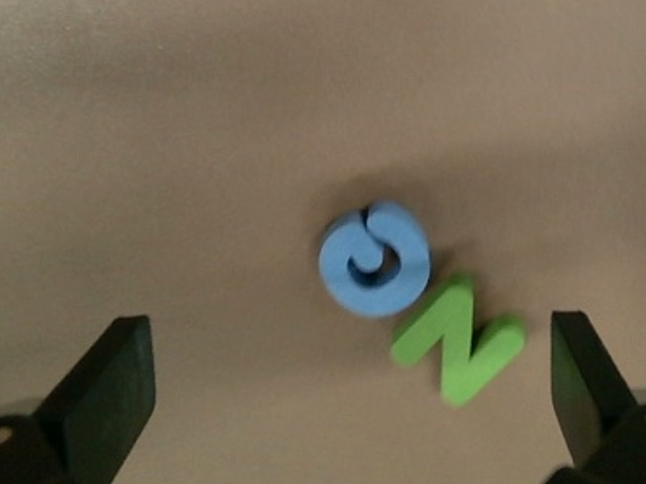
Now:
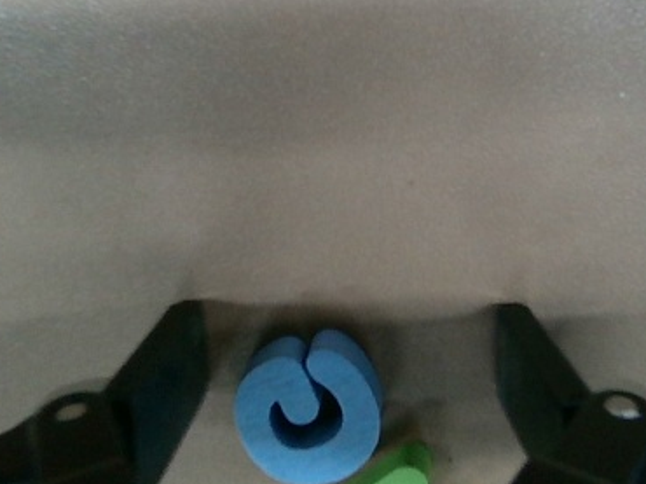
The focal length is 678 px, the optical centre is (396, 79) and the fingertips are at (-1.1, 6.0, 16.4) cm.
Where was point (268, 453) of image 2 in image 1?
[350, 295]
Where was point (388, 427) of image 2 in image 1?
[436, 261]
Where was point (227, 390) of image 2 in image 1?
[310, 254]
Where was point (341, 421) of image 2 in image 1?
[400, 264]
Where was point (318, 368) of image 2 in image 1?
[376, 229]
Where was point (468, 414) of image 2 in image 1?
[494, 243]
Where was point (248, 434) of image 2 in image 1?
[333, 284]
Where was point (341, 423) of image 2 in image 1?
[400, 265]
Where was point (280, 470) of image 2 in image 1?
[361, 305]
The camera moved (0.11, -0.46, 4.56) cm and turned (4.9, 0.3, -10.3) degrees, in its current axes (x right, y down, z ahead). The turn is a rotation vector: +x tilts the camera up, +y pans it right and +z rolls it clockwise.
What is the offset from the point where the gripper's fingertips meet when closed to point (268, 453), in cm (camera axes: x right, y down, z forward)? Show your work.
Match in image 1: (350, 295)
Lens distortion: small
Without the rotation = (350, 295) rotated by (-4.9, -0.3, 10.3) degrees = (301, 348)
Shift in y = 348 − 453 = -105 px
Pixels from centre = 348 − 79 = 269 px
Depth = (focal length × move down − pixels from centre × move ahead) / shift = (678 × (-0.46) − 269 × 4.56) / (-105) = (-311.88 − 1226.64) / (-105) = -1538.52 / (-105) = 14.7 cm
Right of the camera = (x − centre x) × depth / focal length = (268 − 396) × 14.7 / 678 = -2.8 cm
Down from the camera = (y − centre y) × depth / focal length = (453 − 79) × 14.7 / 678 = 8.1 cm
Offset = (right, down, depth) − fingertips = (-2.8, 8.1, 14.7) − (-1.1, 6.0, 16.4) = (-1.7, 2.1, -1.7) cm
Between the fingers? no
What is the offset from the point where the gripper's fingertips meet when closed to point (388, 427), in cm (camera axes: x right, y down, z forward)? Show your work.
Match in image 1: (436, 261)
Lens distortion: small
Without the rotation = (436, 261) rotated by (-4.9, -0.3, 10.3) degrees = (394, 329)
Shift in y = 329 − 427 = -98 px
Pixels from centre = 329 − 79 = 250 px
Depth = (focal length × move down − pixels from centre × move ahead) / shift = (678 × (-0.46) − 250 × 4.56) / (-98) = (-311.88 − 1140) / (-98) = -1451.88 / (-98) = 14.8 cm
Right of the camera = (x − centre x) × depth / focal length = (388 − 396) × 14.8 / 678 = -0.2 cm
Down from the camera = (y − centre y) × depth / focal length = (427 − 79) × 14.8 / 678 = 7.6 cm
Offset = (right, down, depth) − fingertips = (-0.2, 7.6, 14.8) − (-1.1, 6.0, 16.4) = (0.9, 1.6, -1.6) cm
Between the fingers? maybe
